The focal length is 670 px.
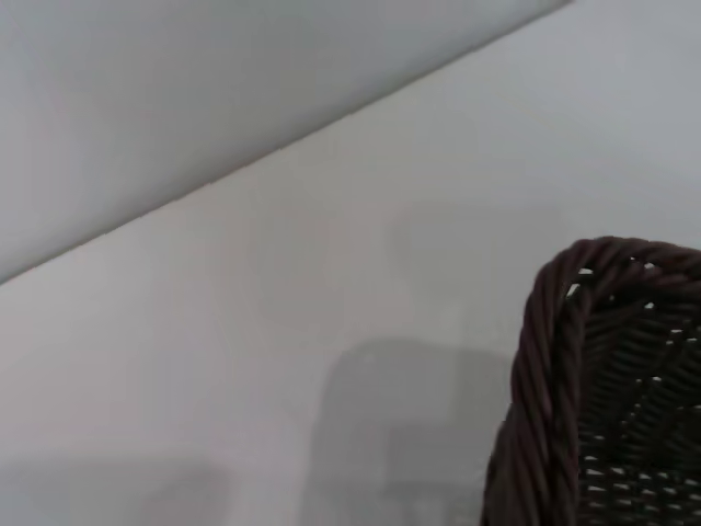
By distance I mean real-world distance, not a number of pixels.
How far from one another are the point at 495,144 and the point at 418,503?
223 millimetres

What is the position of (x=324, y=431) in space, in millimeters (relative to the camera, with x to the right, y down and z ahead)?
(-8, 74, 297)

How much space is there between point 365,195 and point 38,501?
216 millimetres

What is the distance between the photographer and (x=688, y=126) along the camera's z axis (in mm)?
434

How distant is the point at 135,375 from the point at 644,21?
1.416 feet

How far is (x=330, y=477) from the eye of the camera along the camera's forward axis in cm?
28.7

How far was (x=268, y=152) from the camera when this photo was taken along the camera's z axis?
400mm

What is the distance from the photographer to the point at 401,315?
0.334 m

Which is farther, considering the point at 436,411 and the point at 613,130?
the point at 613,130

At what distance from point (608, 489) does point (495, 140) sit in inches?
8.45

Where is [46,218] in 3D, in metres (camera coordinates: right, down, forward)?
(-0.144, -0.023, 0.328)

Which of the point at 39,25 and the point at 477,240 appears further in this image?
the point at 477,240

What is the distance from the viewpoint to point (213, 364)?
0.309 metres

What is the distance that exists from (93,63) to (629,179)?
0.994ft

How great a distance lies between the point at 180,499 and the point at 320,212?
0.163m

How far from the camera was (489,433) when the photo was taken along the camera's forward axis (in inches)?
11.98

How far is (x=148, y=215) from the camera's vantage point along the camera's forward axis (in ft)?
1.150

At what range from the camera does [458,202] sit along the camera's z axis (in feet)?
1.244

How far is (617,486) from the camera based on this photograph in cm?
27.8

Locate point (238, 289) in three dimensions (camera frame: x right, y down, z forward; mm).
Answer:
(-52, 12, 332)
